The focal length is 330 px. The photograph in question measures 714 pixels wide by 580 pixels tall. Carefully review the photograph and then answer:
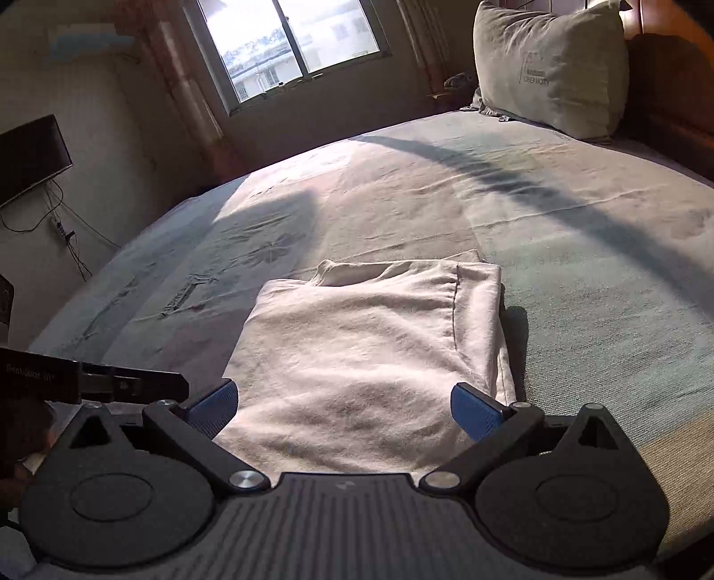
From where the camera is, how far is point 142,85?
6.825 ft

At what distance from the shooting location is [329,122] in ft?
7.812

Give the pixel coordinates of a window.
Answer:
(290,45)

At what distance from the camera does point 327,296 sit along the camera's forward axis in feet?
1.062

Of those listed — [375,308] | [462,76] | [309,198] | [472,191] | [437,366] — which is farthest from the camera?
[462,76]

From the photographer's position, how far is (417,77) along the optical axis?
6.797 ft

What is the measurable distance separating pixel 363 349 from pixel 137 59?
3466 mm

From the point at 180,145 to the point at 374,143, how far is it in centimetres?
225.9

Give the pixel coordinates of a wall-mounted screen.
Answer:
(31, 156)

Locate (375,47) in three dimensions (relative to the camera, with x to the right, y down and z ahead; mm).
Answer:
(242, -2080, 2084)

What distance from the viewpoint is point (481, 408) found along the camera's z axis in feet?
0.329

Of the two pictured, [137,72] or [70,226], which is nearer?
[70,226]

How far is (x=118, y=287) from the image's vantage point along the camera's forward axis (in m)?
0.777

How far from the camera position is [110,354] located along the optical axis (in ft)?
1.459

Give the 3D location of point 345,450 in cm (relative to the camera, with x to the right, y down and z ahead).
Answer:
(0.0, 9.2, 19.3)

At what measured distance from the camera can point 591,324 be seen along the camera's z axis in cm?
20.2

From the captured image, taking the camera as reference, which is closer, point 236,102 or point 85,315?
point 85,315

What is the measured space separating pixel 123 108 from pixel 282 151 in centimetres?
154.8

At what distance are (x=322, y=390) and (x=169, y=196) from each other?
301.9 centimetres
